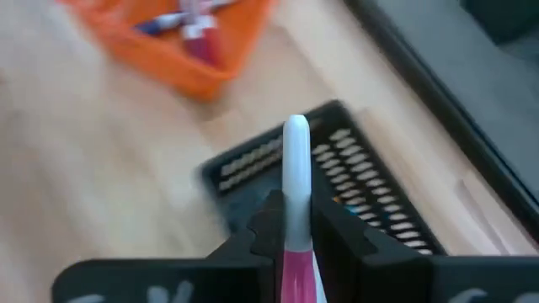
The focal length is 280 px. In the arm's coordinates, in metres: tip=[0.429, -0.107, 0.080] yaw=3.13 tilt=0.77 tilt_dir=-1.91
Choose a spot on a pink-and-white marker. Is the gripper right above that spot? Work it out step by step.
Pink-and-white marker: pixel (296, 167)
Spot straight below the gripper: (297, 200)
Offset right in the image ≈ -0.004 m
Offset up in the image ≈ 0.010 m
Image right, in the arm's axes = (cos(yaw), sin(yaw)) = (cos(3.13), sin(3.13)) = (-1.000, 0.012)
Image up, in the arm's axes = (-sin(yaw), cos(yaw)) = (-0.012, -1.000)
Move = offset right · image right + offset up · image up = -0.004 · (-1.000, 0.012) + 0.010 · (-0.012, -1.000) = (0.004, -0.010) m
New position = tip + move = (0.429, -0.107) + (0.004, -0.010) = (0.433, -0.117) m
Length of the move = √(0.004² + (-0.010)²) = 0.011 m
Lined up (within 0.02 m)? 0.011 < 0.02, so yes
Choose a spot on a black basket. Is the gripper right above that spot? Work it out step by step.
Black basket: pixel (354, 194)
Spot straight below the gripper: (297, 200)
Offset right in the image ≈ 0.078 m
Offset up in the image ≈ 0.023 m
Image right, in the arm's axes = (cos(yaw), sin(yaw)) = (cos(3.13), sin(3.13)) = (-1.000, 0.012)
Image up, in the arm's axes = (-sin(yaw), cos(yaw)) = (-0.012, -1.000)
Move = offset right · image right + offset up · image up = 0.078 · (-1.000, 0.012) + 0.023 · (-0.012, -1.000) = (-0.078, -0.022) m
New position = tip + move = (0.429, -0.107) + (-0.078, -0.022) = (0.351, -0.129) m
Length of the move = √((-0.078)² + (-0.022)²) = 0.081 m
Lined up (within 0.02 m)? 0.081 ≥ 0.02, so no
